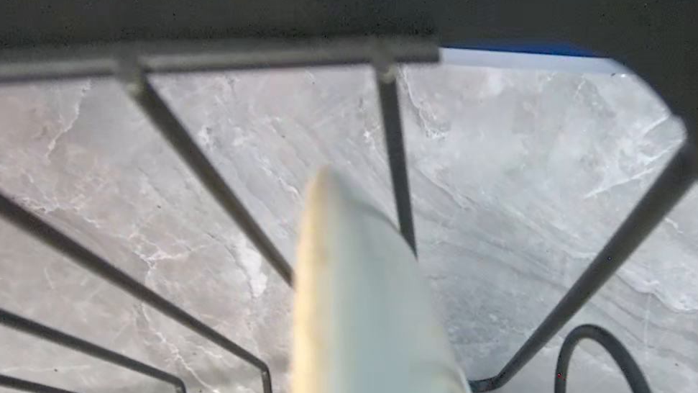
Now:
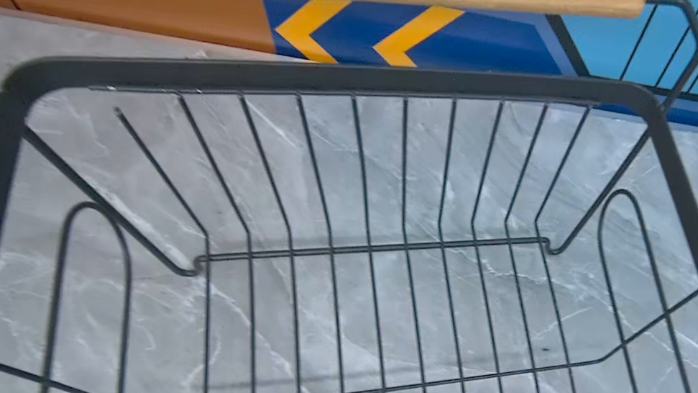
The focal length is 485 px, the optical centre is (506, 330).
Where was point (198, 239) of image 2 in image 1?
out of view
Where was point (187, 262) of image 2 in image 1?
out of view
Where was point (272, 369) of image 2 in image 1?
out of view
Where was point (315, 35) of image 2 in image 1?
out of view
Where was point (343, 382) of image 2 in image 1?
out of view
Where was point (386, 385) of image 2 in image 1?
out of view
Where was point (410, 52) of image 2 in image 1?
out of view
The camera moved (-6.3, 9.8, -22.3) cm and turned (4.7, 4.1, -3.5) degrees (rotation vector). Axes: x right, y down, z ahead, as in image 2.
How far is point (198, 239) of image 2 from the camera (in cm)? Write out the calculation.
In image 1: out of view, so can't triangulate
Depth ≈ 35.2 cm
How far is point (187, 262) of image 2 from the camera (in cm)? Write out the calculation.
In image 1: out of view, so can't triangulate
Depth ≈ 34.5 cm
